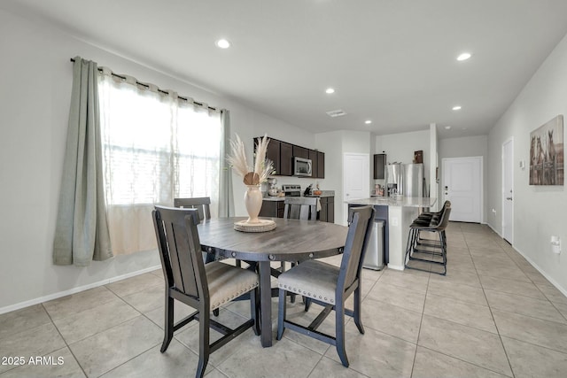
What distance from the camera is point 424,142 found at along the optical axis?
20.7 ft

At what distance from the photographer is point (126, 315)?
2.03m

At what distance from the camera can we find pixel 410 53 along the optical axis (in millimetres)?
2633

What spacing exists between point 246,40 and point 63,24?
1.67 m

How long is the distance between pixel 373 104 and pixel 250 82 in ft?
7.33

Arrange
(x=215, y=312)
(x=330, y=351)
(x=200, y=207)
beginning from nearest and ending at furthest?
(x=330, y=351) < (x=215, y=312) < (x=200, y=207)

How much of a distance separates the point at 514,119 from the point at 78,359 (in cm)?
623

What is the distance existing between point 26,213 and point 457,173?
886 cm

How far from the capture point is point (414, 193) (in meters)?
6.27

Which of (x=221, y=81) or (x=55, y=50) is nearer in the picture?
(x=55, y=50)

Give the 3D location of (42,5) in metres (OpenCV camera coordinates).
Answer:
(-1.98, -1.51, 1.98)

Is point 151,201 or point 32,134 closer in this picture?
point 32,134

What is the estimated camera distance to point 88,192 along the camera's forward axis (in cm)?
238

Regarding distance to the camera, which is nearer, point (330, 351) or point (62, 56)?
point (330, 351)

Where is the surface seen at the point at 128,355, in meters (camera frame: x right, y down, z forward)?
(-0.99, 1.07, 1.55)

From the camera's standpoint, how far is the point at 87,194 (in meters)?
2.38

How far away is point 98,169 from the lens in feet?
8.04

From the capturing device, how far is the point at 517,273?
2.91 m

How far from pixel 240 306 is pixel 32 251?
1.95 m

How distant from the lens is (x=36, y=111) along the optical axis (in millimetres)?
2182

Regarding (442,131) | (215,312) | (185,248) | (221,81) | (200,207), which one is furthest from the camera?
(442,131)

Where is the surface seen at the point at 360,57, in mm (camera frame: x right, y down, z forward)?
(871, -1490, 2736)

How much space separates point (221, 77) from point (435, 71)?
276 centimetres
